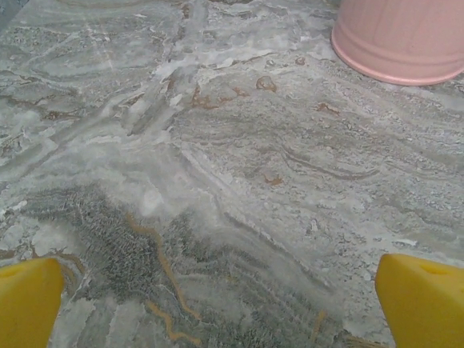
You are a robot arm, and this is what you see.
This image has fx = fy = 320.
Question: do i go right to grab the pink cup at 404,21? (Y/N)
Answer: Y

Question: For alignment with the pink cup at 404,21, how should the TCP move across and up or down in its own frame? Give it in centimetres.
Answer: 10.3 to the right and 6.5 up

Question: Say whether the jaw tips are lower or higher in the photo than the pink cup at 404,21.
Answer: lower

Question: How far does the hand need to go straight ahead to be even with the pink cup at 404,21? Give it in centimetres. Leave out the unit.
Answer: 11.9

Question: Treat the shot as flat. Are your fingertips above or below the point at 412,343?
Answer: above

